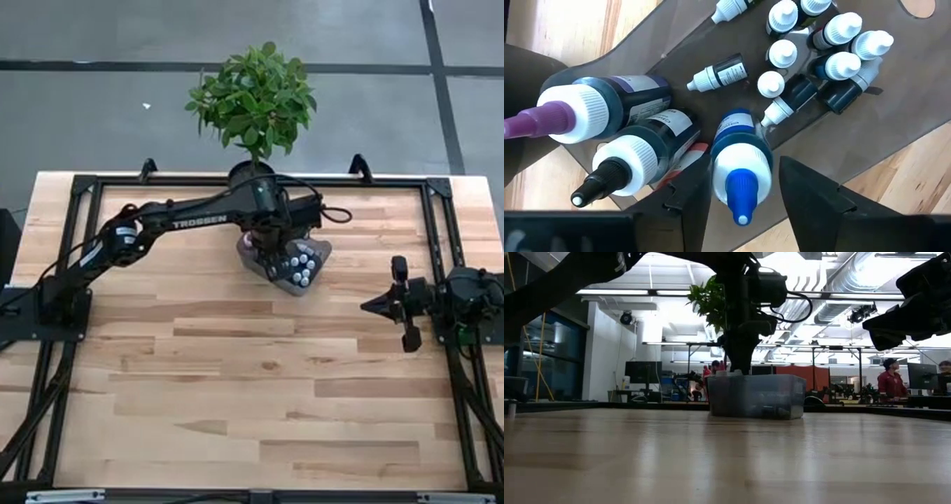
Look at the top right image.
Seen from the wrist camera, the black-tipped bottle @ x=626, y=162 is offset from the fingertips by 2 in left.
